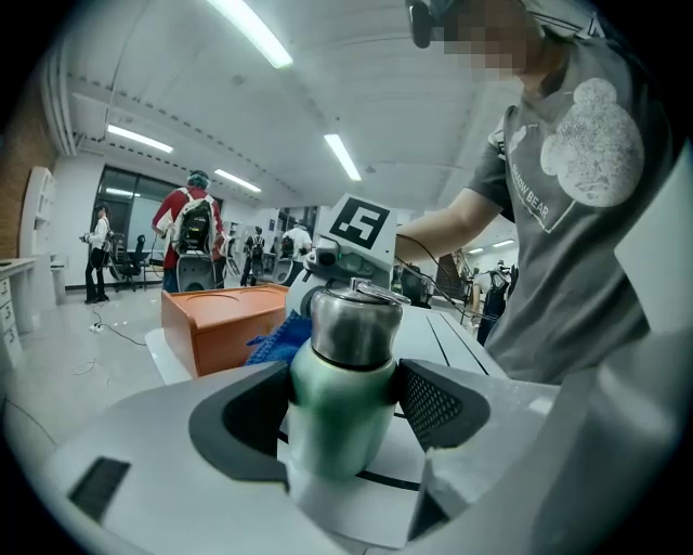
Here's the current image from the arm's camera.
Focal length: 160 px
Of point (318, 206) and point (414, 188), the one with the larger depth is point (318, 206).
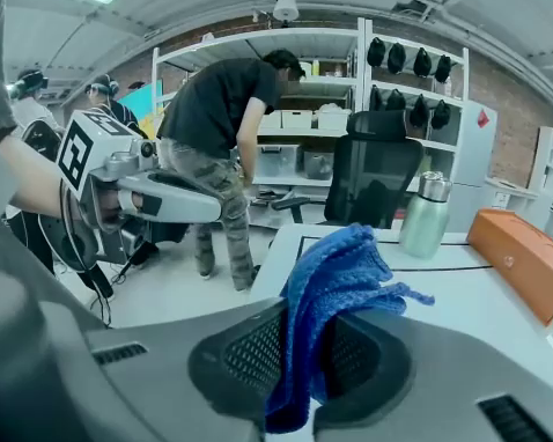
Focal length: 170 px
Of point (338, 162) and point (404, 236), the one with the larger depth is point (338, 162).
